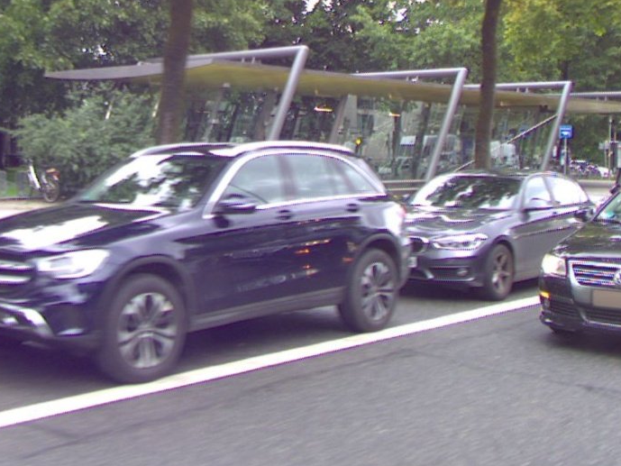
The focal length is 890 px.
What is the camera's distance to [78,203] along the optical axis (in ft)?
22.9

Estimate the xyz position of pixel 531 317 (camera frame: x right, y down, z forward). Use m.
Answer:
(1.99, 0.75, 9.31)

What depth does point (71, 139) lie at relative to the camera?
21166mm

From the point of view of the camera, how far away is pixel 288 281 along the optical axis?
7.37 m

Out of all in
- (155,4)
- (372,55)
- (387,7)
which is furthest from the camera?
(372,55)

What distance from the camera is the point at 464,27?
4203 cm

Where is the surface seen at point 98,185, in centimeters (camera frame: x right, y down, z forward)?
(-183, -39, 766)

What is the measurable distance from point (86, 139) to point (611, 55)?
48747 mm

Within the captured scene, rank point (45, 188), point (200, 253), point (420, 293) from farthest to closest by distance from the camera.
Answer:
point (45, 188)
point (420, 293)
point (200, 253)

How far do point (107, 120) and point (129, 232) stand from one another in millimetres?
16658

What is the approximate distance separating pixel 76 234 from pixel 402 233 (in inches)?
144

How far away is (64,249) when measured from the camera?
5746 millimetres

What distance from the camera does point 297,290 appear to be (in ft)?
24.6

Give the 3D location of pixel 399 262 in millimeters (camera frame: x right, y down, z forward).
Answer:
(923, 307, 10471)

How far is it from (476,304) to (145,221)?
4.90m

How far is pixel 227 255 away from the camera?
673 cm

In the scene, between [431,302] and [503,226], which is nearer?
[431,302]

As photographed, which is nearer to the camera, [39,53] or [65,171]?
[65,171]

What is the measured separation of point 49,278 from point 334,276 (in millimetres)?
2892

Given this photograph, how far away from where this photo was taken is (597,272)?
26.4ft

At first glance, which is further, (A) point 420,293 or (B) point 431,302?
(A) point 420,293

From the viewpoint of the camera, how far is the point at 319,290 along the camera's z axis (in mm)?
7812

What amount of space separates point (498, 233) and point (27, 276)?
6.15 meters
